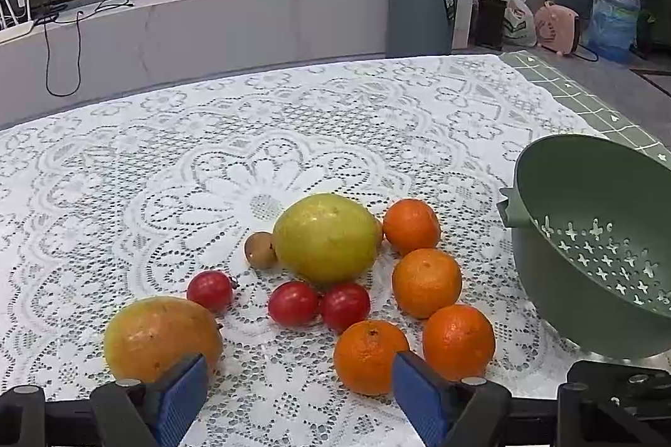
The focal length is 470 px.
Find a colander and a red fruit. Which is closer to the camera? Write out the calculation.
Colander: at (622, 254), depth ≈ 34.3 cm
Red fruit: at (347, 302), depth ≈ 29.0 cm
Depths: 29.0 < 34.3
Closer to the camera: red fruit
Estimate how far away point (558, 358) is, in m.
0.274
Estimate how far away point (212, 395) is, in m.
0.271
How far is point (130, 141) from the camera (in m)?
0.488
